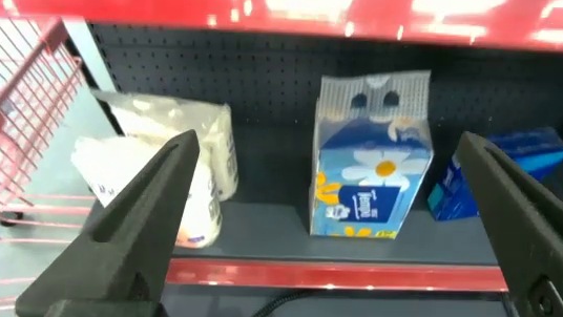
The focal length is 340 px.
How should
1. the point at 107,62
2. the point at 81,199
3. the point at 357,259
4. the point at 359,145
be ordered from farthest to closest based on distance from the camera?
1. the point at 81,199
2. the point at 107,62
3. the point at 357,259
4. the point at 359,145

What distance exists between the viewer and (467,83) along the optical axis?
599 millimetres

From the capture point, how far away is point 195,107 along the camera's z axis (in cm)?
49.5

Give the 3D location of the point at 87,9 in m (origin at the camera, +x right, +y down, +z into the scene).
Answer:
(-0.114, -0.088, 0.210)

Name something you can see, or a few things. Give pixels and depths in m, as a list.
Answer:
- blue-and-white tissue pack (373, 165): 0.411 m

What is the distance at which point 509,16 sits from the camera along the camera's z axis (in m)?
0.200

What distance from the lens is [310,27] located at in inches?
8.10

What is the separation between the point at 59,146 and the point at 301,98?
3.518 feet

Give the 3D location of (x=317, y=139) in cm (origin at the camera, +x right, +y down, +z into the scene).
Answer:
(4.4, -2.3, 40.7)

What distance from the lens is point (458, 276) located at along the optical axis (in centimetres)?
51.8

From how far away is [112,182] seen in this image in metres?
0.441

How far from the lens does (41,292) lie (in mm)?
69

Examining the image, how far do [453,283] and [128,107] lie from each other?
1.780ft

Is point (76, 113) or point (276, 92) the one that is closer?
point (276, 92)

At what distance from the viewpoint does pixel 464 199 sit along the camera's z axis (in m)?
0.519

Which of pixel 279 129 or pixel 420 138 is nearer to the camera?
pixel 420 138

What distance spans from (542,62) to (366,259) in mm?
449

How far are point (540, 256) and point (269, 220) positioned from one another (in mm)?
494
